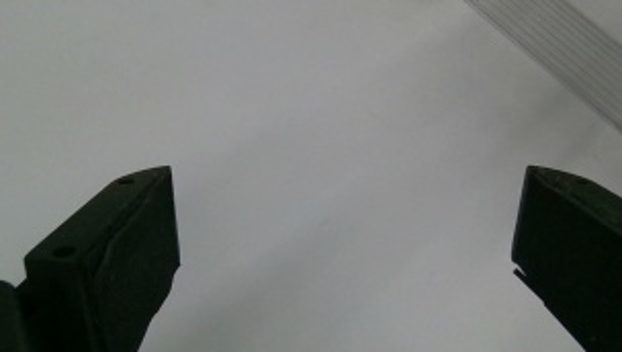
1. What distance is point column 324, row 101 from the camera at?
It's about 26.8 cm away.
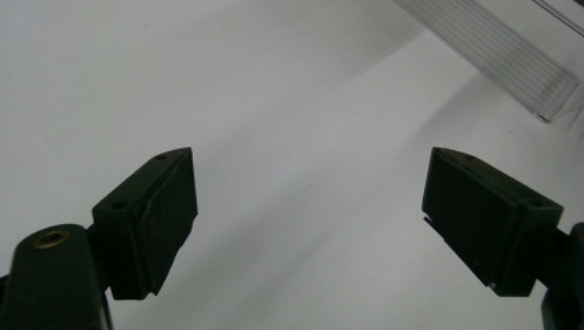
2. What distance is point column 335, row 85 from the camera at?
It's about 25.8 cm away.
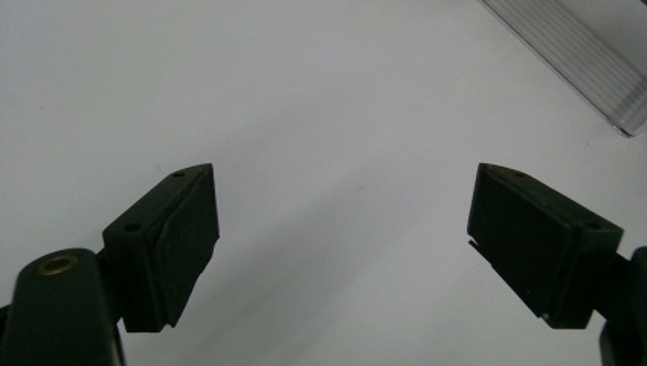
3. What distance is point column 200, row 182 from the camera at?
It's about 9.0 cm away.
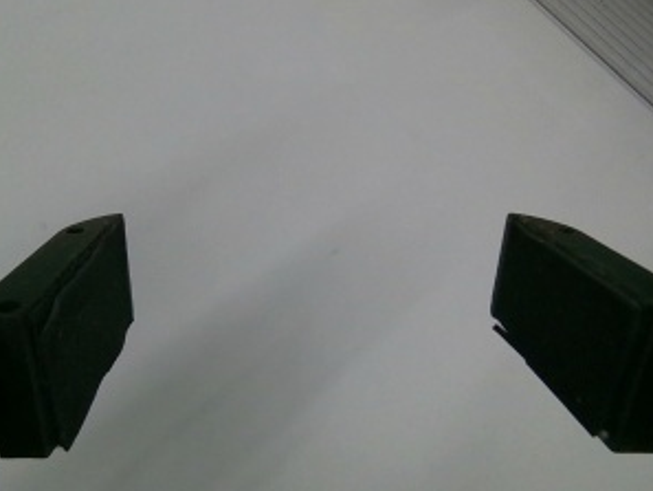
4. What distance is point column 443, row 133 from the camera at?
It's about 24.5 cm away.
